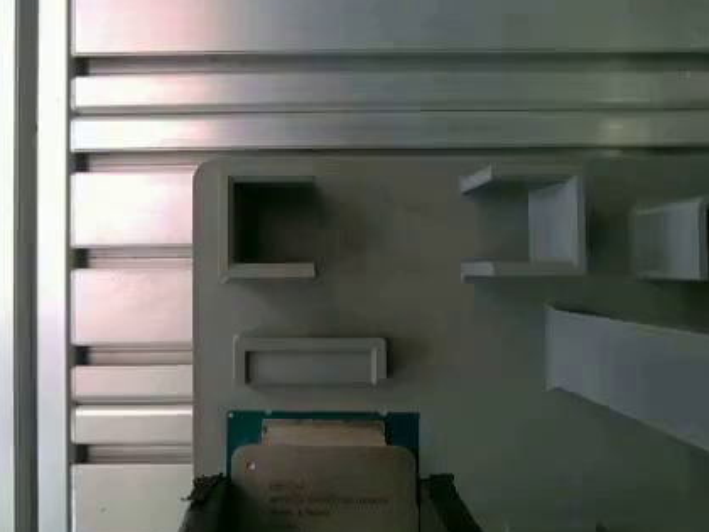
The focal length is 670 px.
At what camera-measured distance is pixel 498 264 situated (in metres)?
0.253

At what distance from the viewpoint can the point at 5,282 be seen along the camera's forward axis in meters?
0.260

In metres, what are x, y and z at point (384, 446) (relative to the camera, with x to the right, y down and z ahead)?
(0.006, 0.041, 0.156)

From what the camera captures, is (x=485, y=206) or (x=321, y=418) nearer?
(x=321, y=418)

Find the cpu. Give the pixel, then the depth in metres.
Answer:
(323,524), 0.153 metres

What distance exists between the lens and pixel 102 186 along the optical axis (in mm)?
264

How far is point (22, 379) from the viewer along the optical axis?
0.263 m

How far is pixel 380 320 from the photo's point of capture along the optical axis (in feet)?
0.868

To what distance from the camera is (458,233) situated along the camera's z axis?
10.58 inches

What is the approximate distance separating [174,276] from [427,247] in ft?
0.336

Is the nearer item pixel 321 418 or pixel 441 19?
pixel 321 418

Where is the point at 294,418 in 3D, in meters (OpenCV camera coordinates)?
(-0.015, 0.037, 0.164)

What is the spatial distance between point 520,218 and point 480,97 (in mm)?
52

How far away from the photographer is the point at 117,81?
24.5cm

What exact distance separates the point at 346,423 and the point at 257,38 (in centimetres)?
14.9

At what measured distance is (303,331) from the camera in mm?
265

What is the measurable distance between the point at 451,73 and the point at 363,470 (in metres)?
0.156

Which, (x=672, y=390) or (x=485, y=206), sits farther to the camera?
(x=485, y=206)
